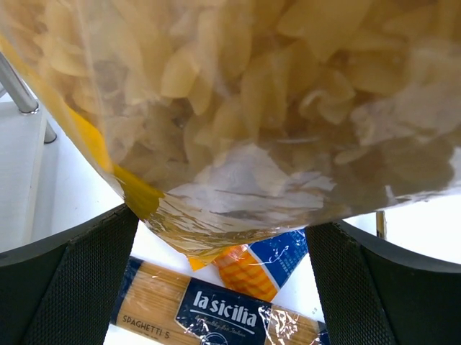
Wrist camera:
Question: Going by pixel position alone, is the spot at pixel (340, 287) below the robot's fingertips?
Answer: Yes.

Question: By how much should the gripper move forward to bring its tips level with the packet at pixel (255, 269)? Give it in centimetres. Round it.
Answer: About 5 centimetres, forward only.

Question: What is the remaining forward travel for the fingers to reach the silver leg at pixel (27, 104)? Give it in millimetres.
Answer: 254 millimetres along the approach axis.

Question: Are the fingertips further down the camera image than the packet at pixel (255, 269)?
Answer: No.

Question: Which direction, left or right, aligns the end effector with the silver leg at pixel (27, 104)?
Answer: I'm going with left.

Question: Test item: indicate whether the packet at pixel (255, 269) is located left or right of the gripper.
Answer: Easy: right.

